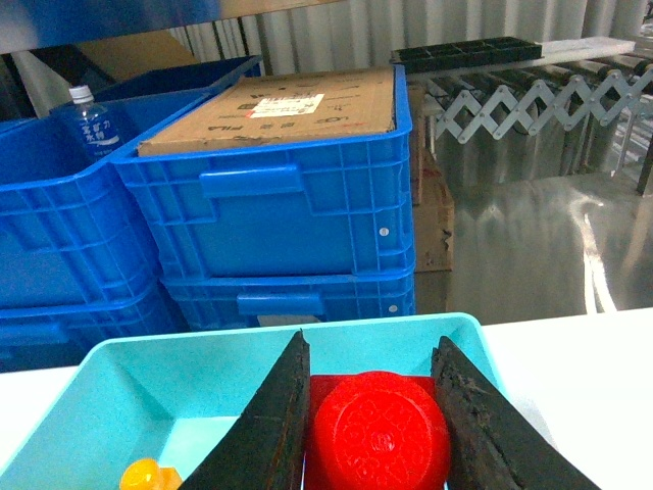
The estimated depth of pixel (423, 411) from the camera is 78 millimeters.
The real-world distance between the red block @ (377, 438) and the blue box @ (123, 357) is approximately 340 millimeters.
Of the blue box @ (123, 357) and the red block @ (377, 438), the lower depth value goes to the red block.
The distance from the camera to pixel (603, 174) is 1306 millimeters.
From the viewpoint of this photo, pixel (312, 398) is 74 millimeters away.
Of the two, pixel (118, 415) and pixel (266, 459), the one nearest the camera is pixel (266, 459).
